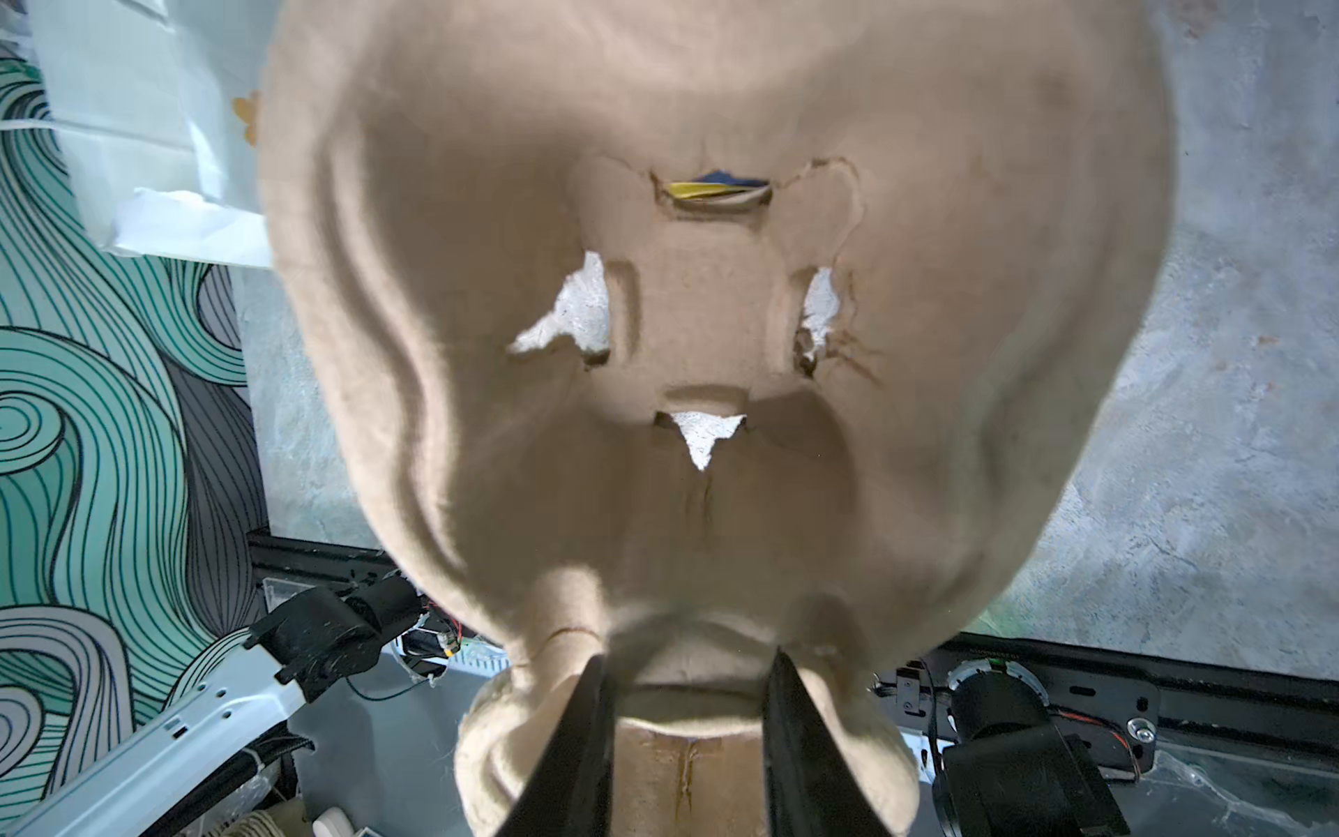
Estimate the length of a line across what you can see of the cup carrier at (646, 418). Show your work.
True span ~ 10.6 cm
Edge pixels: (332, 418), (1094, 418)
Apparent span = 1094 - 332 = 762 px
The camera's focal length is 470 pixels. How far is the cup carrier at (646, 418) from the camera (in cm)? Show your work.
Distance from the camera = focal length * true span / apparent span = 470 * 10.6 / 762 = 6.5 cm
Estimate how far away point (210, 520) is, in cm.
64.0
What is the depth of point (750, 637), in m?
0.084
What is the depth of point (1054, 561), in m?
0.348
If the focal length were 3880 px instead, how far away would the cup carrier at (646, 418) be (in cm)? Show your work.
Distance from the camera = focal length * true span / apparent span = 3880 * 10.6 / 762 = 54.0 cm
